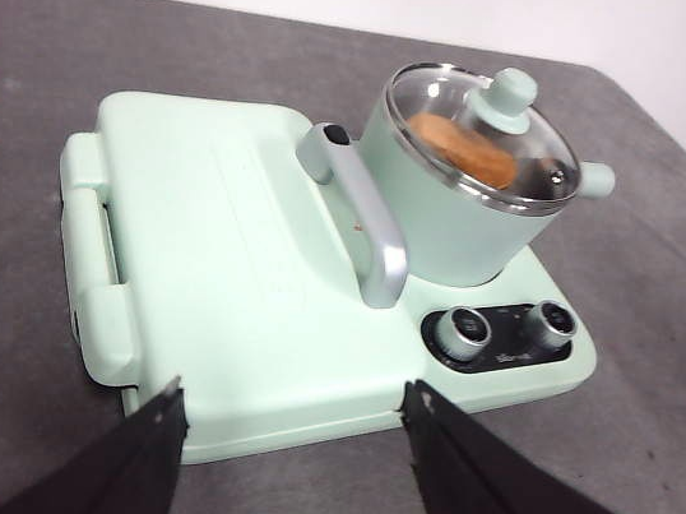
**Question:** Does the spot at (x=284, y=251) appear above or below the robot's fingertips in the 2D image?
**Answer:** The spot at (x=284, y=251) appears above the robot's fingertips in the 2D image.

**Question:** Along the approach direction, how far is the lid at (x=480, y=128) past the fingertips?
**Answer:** Estimated 12.3 in.

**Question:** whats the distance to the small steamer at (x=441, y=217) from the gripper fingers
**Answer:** It's 11.4 in.

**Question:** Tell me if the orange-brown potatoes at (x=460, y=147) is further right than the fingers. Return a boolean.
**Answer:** true

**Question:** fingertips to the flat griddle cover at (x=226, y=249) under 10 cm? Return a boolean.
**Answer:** false

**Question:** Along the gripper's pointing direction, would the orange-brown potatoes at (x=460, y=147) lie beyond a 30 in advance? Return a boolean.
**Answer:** false

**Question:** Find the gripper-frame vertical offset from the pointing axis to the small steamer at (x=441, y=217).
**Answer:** In gripper coordinates, the vertical correction needed to align with the small steamer at (x=441, y=217) is 1.5 in down.

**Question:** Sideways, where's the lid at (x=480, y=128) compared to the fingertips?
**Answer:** I'd say 5.0 in to the right.

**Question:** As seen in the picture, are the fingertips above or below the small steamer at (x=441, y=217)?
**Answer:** The fingertips appear below the small steamer at (x=441, y=217) in the picture.

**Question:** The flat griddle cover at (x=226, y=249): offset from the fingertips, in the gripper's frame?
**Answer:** Move 1.7 in to the left, 1.6 in down and 8.6 in forward.

